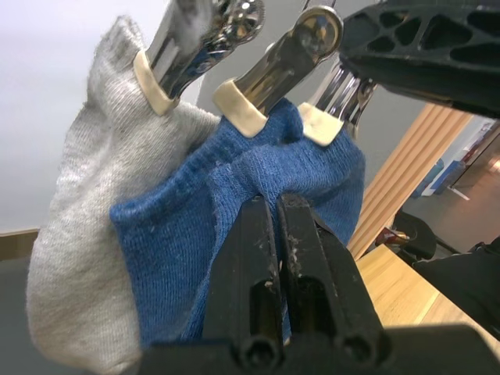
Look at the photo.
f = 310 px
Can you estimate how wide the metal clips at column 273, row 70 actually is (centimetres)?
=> 1.5 centimetres
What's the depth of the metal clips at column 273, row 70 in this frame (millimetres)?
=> Depth: 108 millimetres.
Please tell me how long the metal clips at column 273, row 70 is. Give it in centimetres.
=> Looks like 3.9 centimetres.
